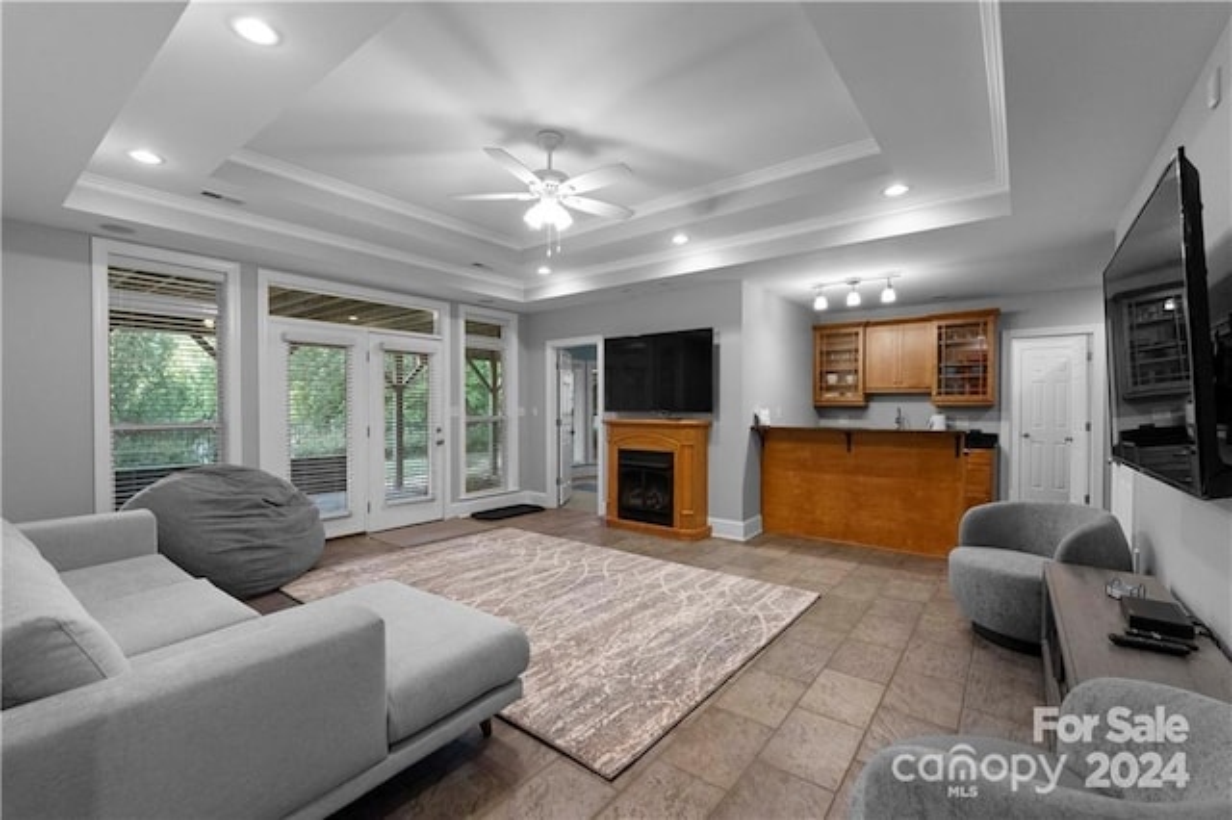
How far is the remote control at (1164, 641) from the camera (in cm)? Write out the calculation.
Edge pixels: (1120, 637), (1196, 640)
Physical size parallel to the image plane ≈ 23.2 cm
Size in pixels = √((1196 - 1120)² + (640 - 637)²) = 76 px
Focal length ≈ 530 px
Depth = focal length · physical size / size in pixels = 530 · 23.2 / 76 = 161.8 cm
